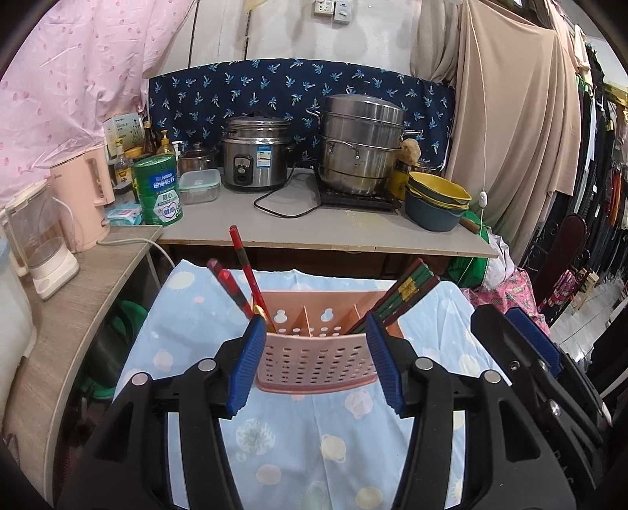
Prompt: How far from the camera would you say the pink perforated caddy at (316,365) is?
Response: 258 mm

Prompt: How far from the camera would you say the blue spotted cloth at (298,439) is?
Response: 240 mm

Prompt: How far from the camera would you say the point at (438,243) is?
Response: 670 mm

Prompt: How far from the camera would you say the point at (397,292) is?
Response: 238 mm

